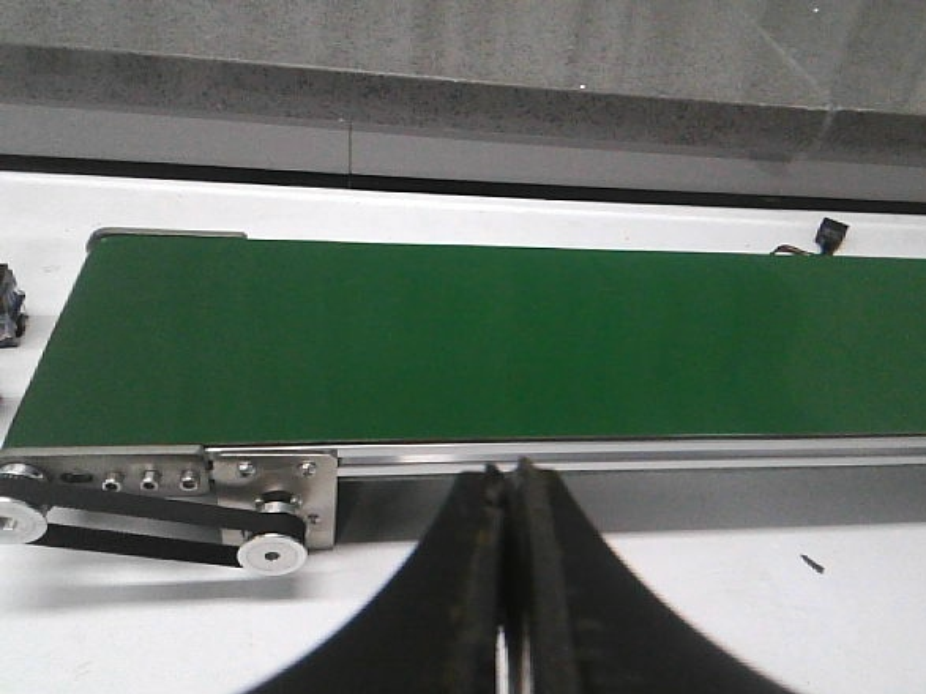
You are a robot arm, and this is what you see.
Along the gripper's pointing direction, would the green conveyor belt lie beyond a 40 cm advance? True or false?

false

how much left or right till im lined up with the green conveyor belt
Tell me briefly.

Close to 14.4 cm to the left.

